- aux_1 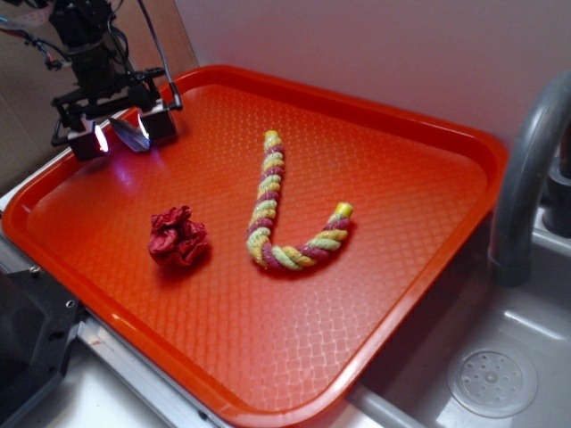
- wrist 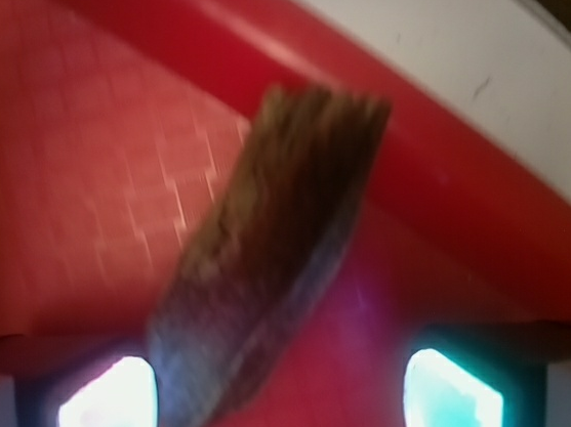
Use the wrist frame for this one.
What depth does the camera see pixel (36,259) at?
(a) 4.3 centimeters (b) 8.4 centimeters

b

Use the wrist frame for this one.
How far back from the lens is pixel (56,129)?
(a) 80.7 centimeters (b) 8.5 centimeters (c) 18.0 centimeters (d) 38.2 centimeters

b

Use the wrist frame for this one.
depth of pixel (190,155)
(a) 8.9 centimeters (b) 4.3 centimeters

a

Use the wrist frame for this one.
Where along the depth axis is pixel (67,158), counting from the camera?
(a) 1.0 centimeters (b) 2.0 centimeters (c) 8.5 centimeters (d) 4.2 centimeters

c

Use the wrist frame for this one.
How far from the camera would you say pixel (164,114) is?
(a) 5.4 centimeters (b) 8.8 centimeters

b

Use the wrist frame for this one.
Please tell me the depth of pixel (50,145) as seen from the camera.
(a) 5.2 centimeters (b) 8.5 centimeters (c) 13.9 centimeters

b

